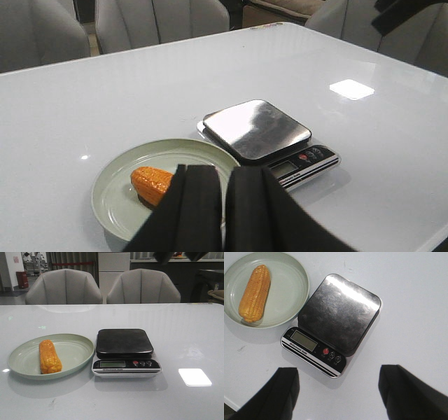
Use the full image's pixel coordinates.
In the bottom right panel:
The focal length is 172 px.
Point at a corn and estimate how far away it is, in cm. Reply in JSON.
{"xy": [254, 292], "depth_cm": 35.7}
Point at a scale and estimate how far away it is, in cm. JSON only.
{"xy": [339, 313], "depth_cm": 35.5}
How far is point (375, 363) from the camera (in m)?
0.36
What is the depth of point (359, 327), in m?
0.35
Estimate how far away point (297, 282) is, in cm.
40.8
